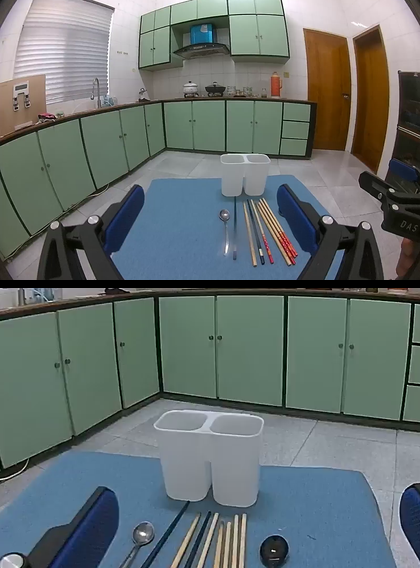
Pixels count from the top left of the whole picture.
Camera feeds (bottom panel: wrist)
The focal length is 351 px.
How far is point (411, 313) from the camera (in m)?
1.786
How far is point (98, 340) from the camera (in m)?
1.871
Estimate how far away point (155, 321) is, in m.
2.397
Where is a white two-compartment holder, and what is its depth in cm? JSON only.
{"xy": [209, 457], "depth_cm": 48.4}
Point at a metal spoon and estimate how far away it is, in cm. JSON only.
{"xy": [128, 563], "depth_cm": 37.0}
